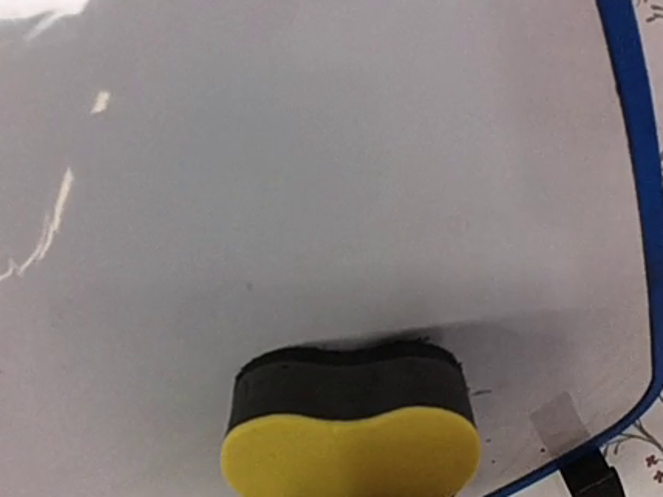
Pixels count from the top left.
Depth estimate for the point at x=645, y=431, please. Reply in plain English.
Around 0.142 metres.
Is the separation between the point at x=638, y=58 and the camera under 0.04 metres?
No.
From the camera's point of view, which is nearer: the point at x=251, y=381 or the point at x=590, y=367? Reply in plain English.
The point at x=251, y=381, it seems.
does the point at x=555, y=101 exceed 0.03 metres in distance from the camera
Yes.
Tell me if the point at x=442, y=282 is nearer to the camera than 0.11 metres.
Yes.
The point at x=606, y=78 — depth? Reply in plain English.
Estimated at 0.067 metres.
